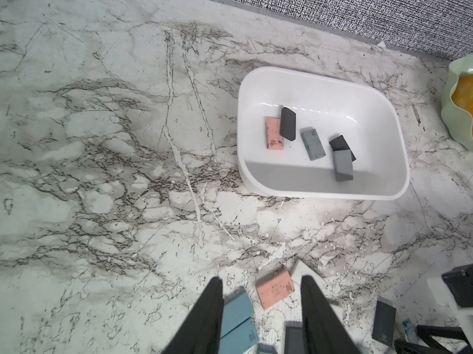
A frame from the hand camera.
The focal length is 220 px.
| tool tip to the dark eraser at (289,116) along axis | 0.260m |
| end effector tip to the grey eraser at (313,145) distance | 0.261m |
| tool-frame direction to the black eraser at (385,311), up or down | Down |
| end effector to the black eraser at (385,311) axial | 0.114m |
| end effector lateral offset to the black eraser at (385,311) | Right 0.169m |
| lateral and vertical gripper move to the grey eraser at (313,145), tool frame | Right 0.083m and down 0.041m |
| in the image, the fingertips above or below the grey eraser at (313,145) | Below |
